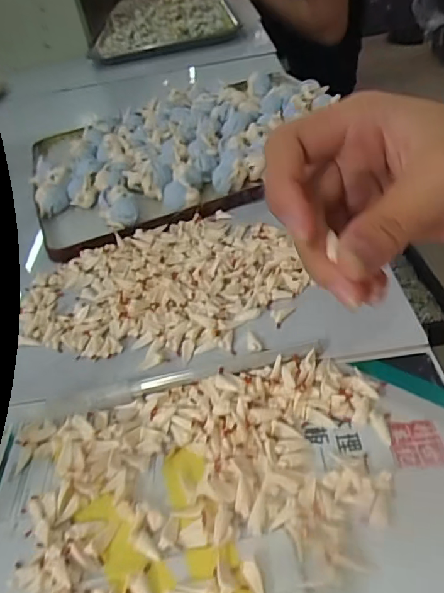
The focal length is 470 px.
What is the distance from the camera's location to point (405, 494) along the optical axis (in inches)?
7.36

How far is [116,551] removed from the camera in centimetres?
19.0

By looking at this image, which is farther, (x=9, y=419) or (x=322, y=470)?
(x=9, y=419)

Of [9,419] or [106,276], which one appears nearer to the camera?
[9,419]

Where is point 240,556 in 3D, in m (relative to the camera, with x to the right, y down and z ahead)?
(0.007, 0.100, 0.178)

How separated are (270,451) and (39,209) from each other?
0.29 metres

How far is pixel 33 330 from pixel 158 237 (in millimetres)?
111

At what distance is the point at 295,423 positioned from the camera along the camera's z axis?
0.22m

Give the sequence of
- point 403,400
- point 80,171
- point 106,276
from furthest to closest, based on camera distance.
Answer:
point 80,171
point 106,276
point 403,400

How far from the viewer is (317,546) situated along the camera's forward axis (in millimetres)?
177

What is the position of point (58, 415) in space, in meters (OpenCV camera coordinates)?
(-0.084, 0.061, 0.241)

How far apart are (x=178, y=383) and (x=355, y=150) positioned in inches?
5.45

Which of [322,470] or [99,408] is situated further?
[99,408]

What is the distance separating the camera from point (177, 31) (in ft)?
2.60

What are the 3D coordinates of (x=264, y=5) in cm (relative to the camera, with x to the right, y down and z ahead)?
(10.3, -70.7, 113.3)

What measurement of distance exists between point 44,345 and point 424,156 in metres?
0.23

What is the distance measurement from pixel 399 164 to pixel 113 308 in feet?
0.60

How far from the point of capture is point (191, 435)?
0.22 meters

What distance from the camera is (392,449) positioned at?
203mm

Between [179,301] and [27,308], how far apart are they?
0.11 metres

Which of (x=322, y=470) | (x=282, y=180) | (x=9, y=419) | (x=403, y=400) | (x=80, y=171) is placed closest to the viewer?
(x=282, y=180)

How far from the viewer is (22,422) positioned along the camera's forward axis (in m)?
0.24

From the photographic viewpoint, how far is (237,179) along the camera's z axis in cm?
36.2
